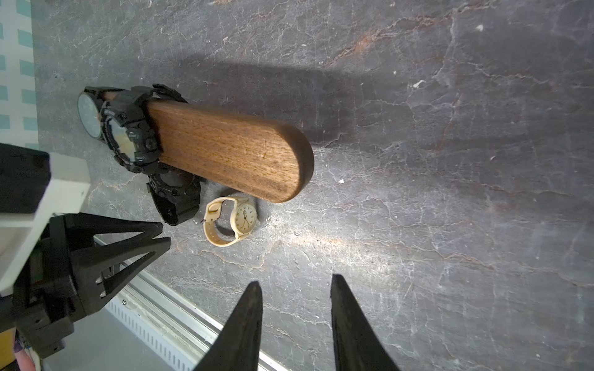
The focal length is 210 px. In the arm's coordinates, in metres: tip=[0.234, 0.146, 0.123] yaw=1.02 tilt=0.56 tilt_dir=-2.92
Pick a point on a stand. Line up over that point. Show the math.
Stand: pixel (231, 151)
Going straight down, the gripper lands at: (341, 227)
Offset right in the image ~ -0.060 m
Offset up in the image ~ 0.065 m
Image right, in the arm's axes = (cos(yaw), sin(yaw)) = (cos(1.02), sin(1.02)) = (0.523, 0.852)
Image up, in the arm's axes = (-sin(yaw), cos(yaw)) = (-0.852, 0.523)
Move = offset right * image right + offset up * image up = -0.060 * (0.523, 0.852) + 0.065 * (-0.852, 0.523) = (-0.087, -0.017) m
New position = tip + move = (0.234, 0.146) + (-0.087, -0.017) = (0.147, 0.129) m
Distance to move = sqrt((-0.087)**2 + (-0.017)**2) = 0.089 m
Lined up already (within 0.02 m)? 0.089 >= 0.02, so no
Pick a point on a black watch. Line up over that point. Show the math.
Black watch: pixel (175, 195)
Going straight down, the gripper lands at: (341, 227)
Offset right in the image ~ -0.180 m
Offset up in the image ~ 0.022 m
Image right, in the arm's axes = (cos(yaw), sin(yaw)) = (cos(1.02), sin(1.02)) = (0.523, 0.852)
Image up, in the arm's axes = (-sin(yaw), cos(yaw)) = (-0.852, 0.523)
Move = offset right * image right + offset up * image up = -0.180 * (0.523, 0.852) + 0.022 * (-0.852, 0.523) = (-0.113, -0.142) m
New position = tip + move = (0.234, 0.146) + (-0.113, -0.142) = (0.121, 0.004) m
Distance to move = sqrt((-0.113)**2 + (-0.142)**2) = 0.181 m
Lined up already (within 0.02 m)? 0.181 >= 0.02, so no
